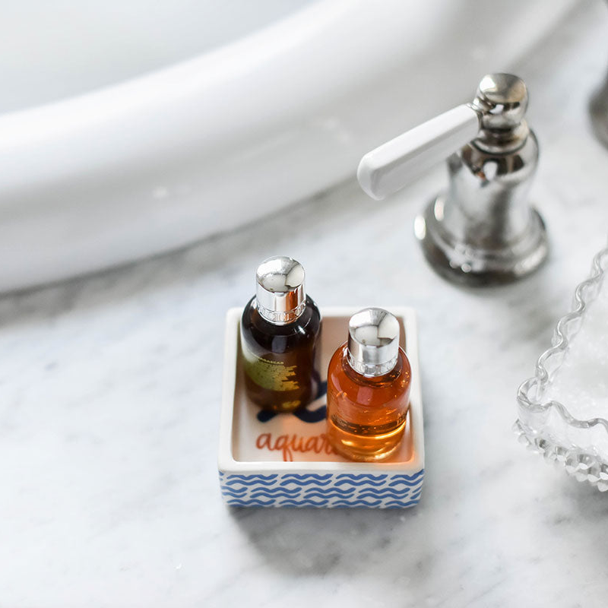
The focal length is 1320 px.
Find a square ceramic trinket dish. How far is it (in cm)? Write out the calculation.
Pixel: (304, 444)
Edges: (219, 435), (422, 442)
Apparent size = √((422 - 219)² + (442 - 435)²) = 203 px
True size ≈ 8.5 cm
Depth = focal length · true size / apparent size = 1320 · 8.5 / 203 = 55.3 cm
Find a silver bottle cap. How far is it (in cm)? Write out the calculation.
Pixel: (280, 289)
Edges: (280, 255), (280, 324)
Apparent size = 324 - 255 = 69 px
True size ≈ 2.7 cm
Depth = focal length · true size / apparent size = 1320 · 2.7 / 69 = 51.7 cm
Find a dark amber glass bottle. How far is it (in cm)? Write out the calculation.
Pixel: (280, 338)
Edges: (279, 256), (283, 411)
Apparent size = √((283 - 279)² + (411 - 256)²) = 155 px
True size ≈ 6.4 cm
Depth = focal length · true size / apparent size = 1320 · 6.4 / 155 = 54.5 cm
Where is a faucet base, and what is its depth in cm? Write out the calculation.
Pixel: (479, 258)
Edges: (422, 246), (545, 258)
Apparent size = √((545 - 422)² + (258 - 246)²) = 124 px
True size ≈ 5.9 cm
Depth = focal length · true size / apparent size = 1320 · 5.9 / 124 = 62.8 cm
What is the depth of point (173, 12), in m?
0.771
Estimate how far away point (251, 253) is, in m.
0.634
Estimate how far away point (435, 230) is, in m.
0.636
